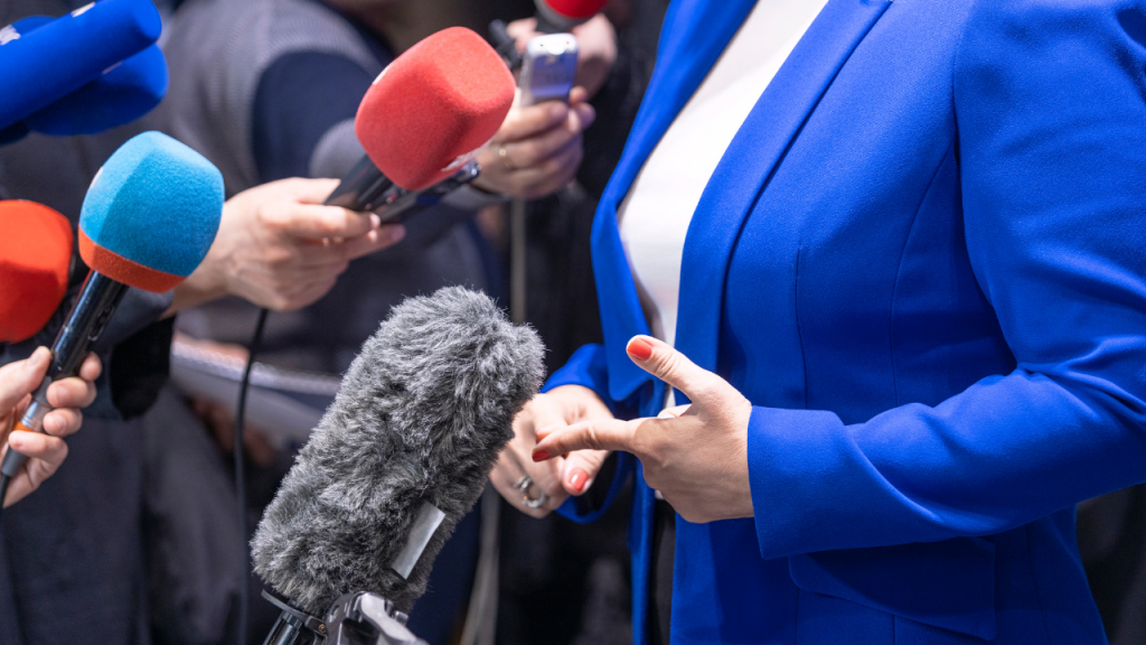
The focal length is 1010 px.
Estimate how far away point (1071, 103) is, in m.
0.612
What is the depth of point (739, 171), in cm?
72.6
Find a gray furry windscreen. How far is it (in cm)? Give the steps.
Location: (397, 450)
Endpoints: (290, 599), (498, 310)
Size in pixels = √((498 - 290)² + (599 - 310)²) = 356 px
Physical size ≈ 21.6 cm
Distance = focal length × physical size / size in pixels = 1010 × 21.6 / 356 = 61.3 cm
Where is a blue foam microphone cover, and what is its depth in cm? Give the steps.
Location: (151, 213)
Endpoints: (115, 279), (186, 146)
Size in pixels = √((186 - 115)² + (279 - 146)²) = 151 px
Physical size ≈ 10.8 cm
Distance = focal length × physical size / size in pixels = 1010 × 10.8 / 151 = 72.2 cm
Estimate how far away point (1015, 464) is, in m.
0.627
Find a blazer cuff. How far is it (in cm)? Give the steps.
Location: (786, 473)
Endpoints: (776, 557), (795, 410)
Size in pixels = √((795 - 776)² + (557 - 410)²) = 148 px
Physical size ≈ 9.8 cm
Distance = focal length × physical size / size in pixels = 1010 × 9.8 / 148 = 66.9 cm
